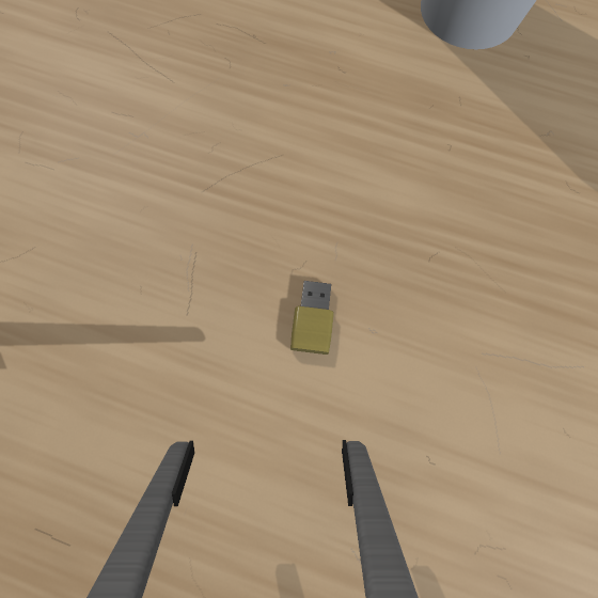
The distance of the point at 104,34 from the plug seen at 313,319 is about 7.5 inches.
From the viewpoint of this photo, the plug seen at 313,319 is 7.1 inches away.
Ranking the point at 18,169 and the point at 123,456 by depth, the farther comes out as the point at 18,169.
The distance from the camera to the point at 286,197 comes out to 8.1 inches.
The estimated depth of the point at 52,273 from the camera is 7.6 inches.
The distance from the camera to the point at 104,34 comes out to 9.1 inches.
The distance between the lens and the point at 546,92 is 8.8 inches.
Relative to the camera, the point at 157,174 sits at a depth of 8.1 inches.
